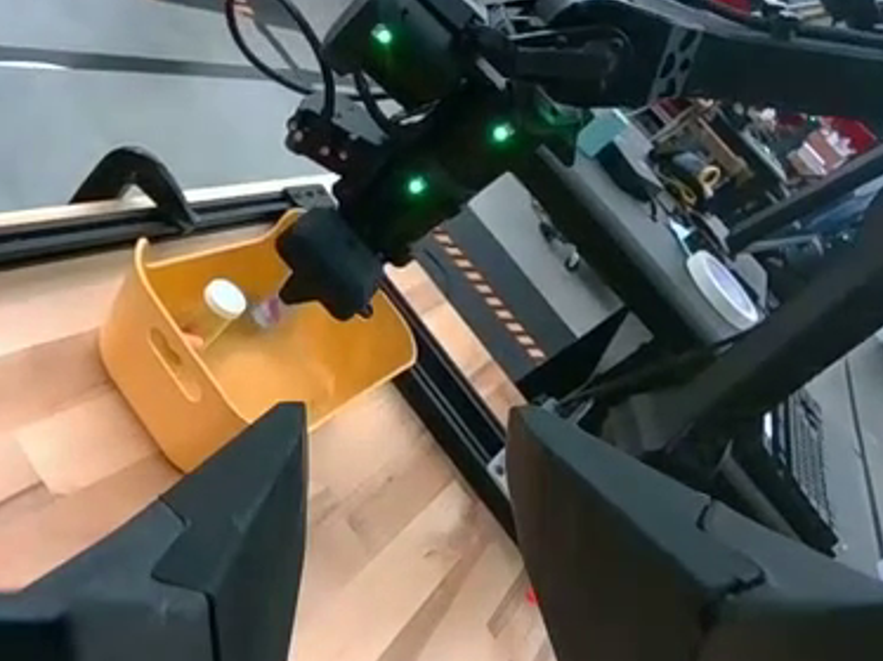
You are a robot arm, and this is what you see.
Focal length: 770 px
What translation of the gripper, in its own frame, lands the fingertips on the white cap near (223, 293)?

left 85 mm; down 101 mm; forward 348 mm

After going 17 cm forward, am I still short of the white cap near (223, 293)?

yep

